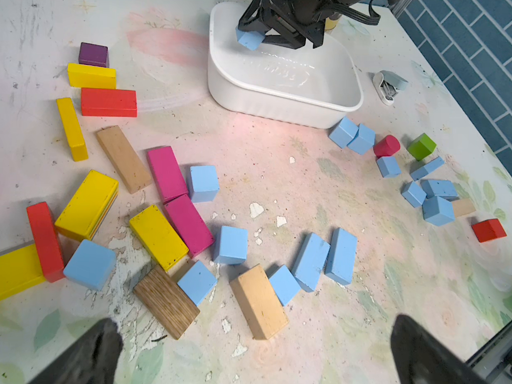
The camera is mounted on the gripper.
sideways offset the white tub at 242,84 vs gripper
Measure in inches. 0.6 in to the left
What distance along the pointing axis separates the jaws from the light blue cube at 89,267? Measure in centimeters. 11.0 cm
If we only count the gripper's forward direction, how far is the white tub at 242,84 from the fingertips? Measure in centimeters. 28.7 cm
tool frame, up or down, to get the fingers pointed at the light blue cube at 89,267 down
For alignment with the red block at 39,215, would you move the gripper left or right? left
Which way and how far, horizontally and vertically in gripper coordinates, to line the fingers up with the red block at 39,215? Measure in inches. 7.2 in to the left / 2.3 in down
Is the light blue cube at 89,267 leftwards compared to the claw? yes
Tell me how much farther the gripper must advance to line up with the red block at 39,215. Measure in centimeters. 13.1 cm
